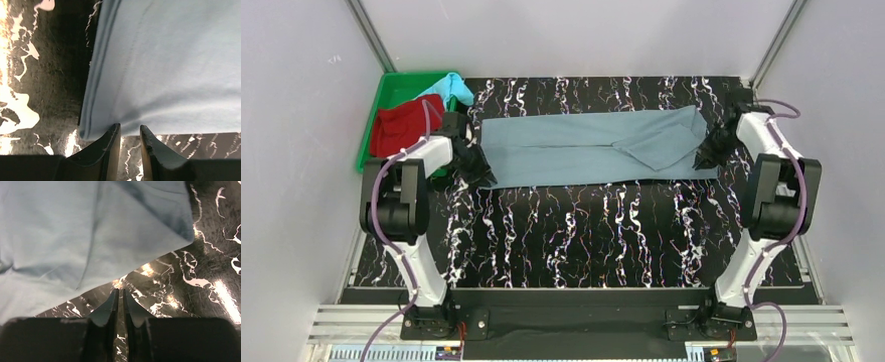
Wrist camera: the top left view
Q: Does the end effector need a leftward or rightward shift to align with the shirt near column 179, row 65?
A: Right
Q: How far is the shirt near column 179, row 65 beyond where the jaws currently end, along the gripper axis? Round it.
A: Around 4 centimetres
